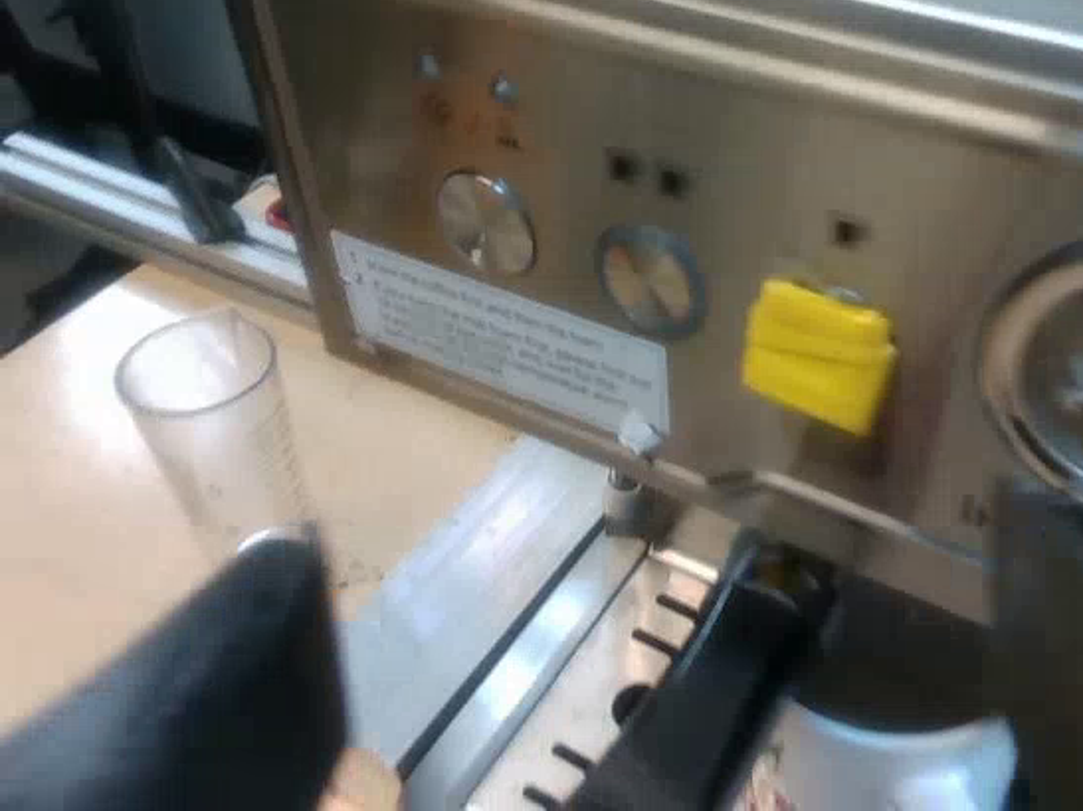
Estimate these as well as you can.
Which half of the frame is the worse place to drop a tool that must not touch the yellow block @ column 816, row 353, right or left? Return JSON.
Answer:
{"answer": "right"}
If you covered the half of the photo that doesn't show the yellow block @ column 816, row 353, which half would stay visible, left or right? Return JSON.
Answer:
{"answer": "right"}
